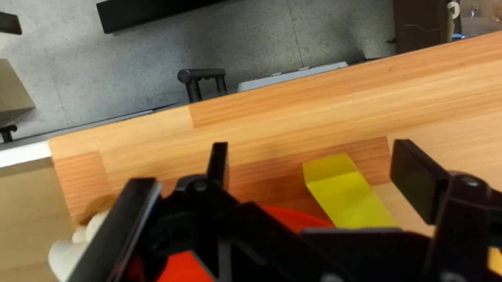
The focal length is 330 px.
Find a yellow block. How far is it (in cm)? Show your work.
Pixel: (338, 187)
Edges: (325, 212), (367, 182)
Size in pixels = √((367 - 325)² + (212 - 182)²) = 52 px
True size ≈ 2.7 cm
Depth = focal length × true size / size in pixels = 330 × 2.7 / 52 = 17.1 cm
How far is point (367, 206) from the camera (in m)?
0.175
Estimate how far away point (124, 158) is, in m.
0.231
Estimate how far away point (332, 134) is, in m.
0.213
